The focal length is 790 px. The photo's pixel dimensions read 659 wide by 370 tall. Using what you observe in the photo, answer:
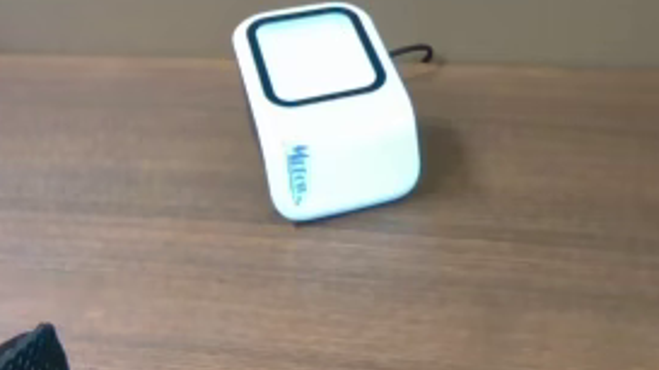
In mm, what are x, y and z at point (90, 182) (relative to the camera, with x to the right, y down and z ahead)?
(-151, -3, 533)

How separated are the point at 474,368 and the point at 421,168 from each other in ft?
0.570

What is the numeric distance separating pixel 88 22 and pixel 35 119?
126 mm

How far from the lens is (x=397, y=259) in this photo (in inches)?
16.75

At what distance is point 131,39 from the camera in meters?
0.704

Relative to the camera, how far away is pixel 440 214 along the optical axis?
45.8 centimetres

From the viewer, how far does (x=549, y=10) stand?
581mm

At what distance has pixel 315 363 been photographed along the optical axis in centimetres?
37.0

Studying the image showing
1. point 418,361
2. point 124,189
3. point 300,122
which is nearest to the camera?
point 418,361

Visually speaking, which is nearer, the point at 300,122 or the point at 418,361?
the point at 418,361

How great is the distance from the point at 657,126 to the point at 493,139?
4.47 inches

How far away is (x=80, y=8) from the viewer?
701 mm

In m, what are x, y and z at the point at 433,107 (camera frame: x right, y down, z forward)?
(0.077, -0.057, 0.570)

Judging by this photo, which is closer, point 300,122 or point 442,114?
point 300,122

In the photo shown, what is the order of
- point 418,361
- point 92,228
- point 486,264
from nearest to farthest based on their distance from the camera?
point 418,361 < point 486,264 < point 92,228

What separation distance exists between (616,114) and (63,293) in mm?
363

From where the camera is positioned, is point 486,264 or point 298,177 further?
point 298,177

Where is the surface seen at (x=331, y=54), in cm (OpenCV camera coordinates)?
(0.3, -8.1, 48.4)

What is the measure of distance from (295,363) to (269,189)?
15.2 centimetres

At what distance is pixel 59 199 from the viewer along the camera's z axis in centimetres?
52.0

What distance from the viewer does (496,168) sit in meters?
0.490

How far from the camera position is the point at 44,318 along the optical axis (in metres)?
0.422

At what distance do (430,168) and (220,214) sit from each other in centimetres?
13.2
